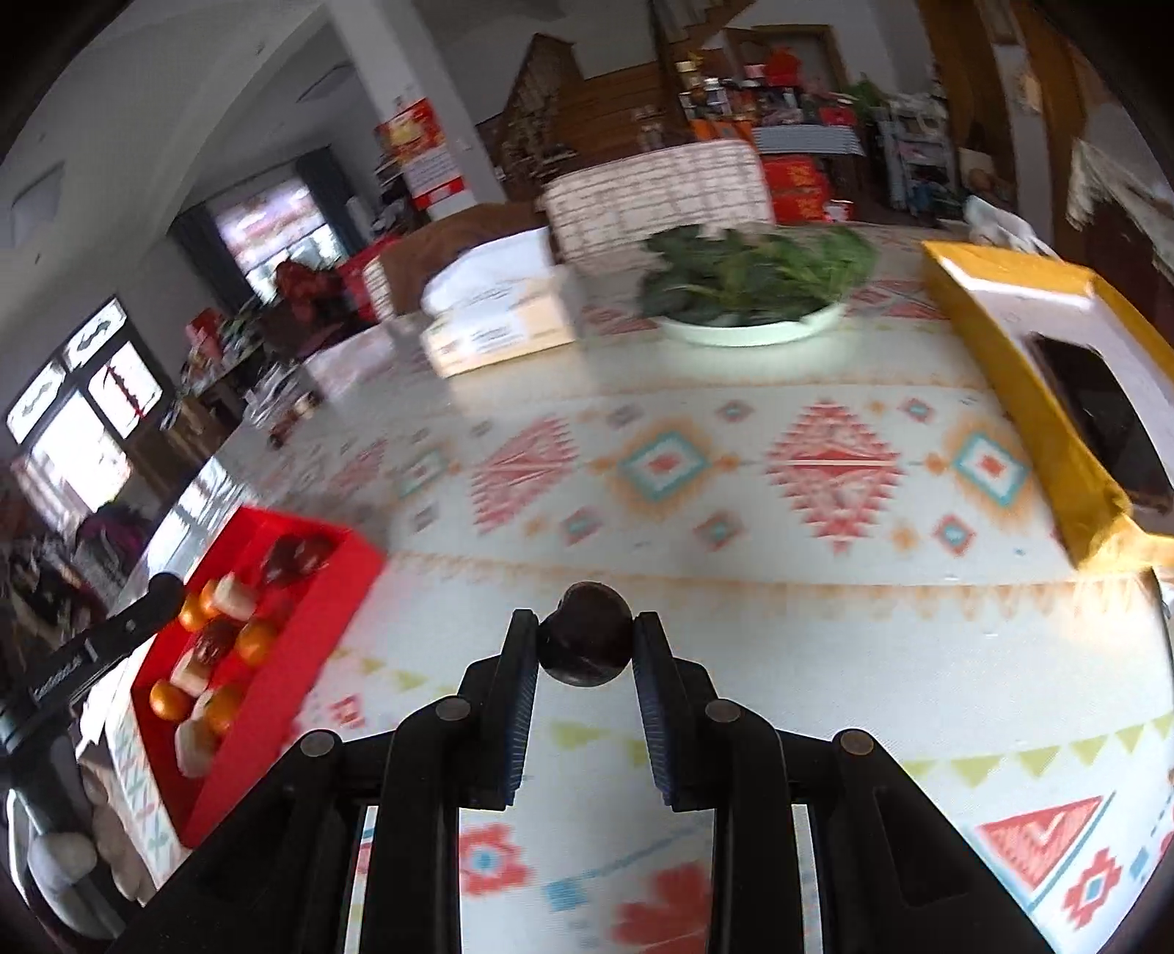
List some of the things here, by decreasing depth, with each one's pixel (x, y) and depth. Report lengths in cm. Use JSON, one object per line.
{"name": "red box", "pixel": [803, 205], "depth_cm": 151.6}
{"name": "red box", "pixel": [786, 173], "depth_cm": 142.7}
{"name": "white patterned chair", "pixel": [716, 184], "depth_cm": 62.9}
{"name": "tissue box", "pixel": [541, 315], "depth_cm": 36.0}
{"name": "green leafy vegetable", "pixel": [730, 279], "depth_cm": 27.3}
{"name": "white plate", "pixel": [818, 321], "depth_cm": 26.1}
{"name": "red box", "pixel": [316, 610], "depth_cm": 22.0}
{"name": "orange fruit", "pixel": [254, 643], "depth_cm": 21.9}
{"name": "orange fruit", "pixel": [220, 713], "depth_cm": 18.2}

